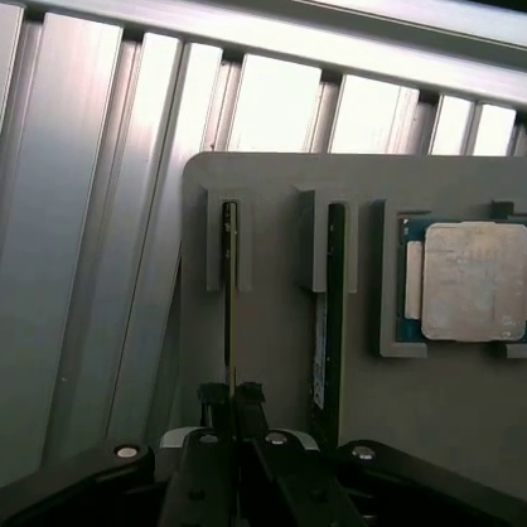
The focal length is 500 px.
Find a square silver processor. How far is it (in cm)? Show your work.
Location: (475, 261)
Edges: (472, 341), (477, 223)
Apparent size = sqrt((477 - 472)**2 + (341 - 223)**2) = 118 px
Actual size ~ 4.3 cm
Depth = focal length * actual size / apparent size = 500 * 4.3 / 118 = 18.2 cm
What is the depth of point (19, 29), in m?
0.19
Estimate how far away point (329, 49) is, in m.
0.20
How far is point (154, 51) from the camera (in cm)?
19.5
